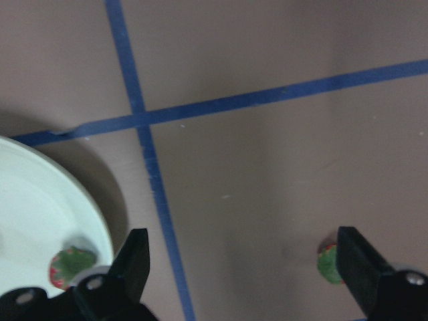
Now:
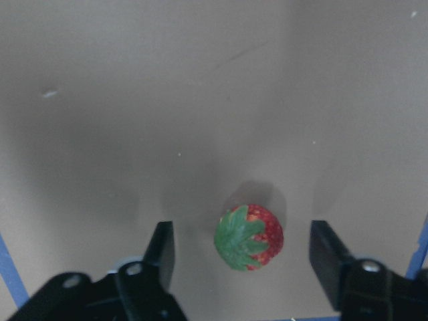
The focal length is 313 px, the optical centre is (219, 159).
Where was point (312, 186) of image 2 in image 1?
[372, 229]
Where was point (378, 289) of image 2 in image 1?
on the gripper
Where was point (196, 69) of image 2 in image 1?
[303, 175]
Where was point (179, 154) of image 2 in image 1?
[293, 219]
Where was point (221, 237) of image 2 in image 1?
[323, 265]
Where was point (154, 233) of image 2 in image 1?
on the gripper
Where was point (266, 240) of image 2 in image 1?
hidden
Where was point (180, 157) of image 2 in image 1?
[293, 221]
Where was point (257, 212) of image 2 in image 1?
hidden
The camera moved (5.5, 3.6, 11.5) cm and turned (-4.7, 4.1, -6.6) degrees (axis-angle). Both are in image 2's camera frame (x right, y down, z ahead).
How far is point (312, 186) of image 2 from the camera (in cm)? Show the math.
In image 1: (372, 229)
Lens distortion: small
With the camera's turn undone = (372, 229) rotated by (4.7, -4.1, 6.6) degrees = (336, 216)
Parallax in y = 216 - 186 = 30 px
Pixels from centre = 216 - 159 = 57 px
Depth = (focal length * move down - pixels from centre * move ahead) / parallax = (313 * 3.6 - 57 * 11.5) / 30 = (1126.8 - 655.5) / 30 = 471.3 / 30 = 15.7 cm
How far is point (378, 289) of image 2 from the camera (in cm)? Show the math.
In image 1: it moves with the camera, so can't triangulate
Depth ≈ 9.3 cm
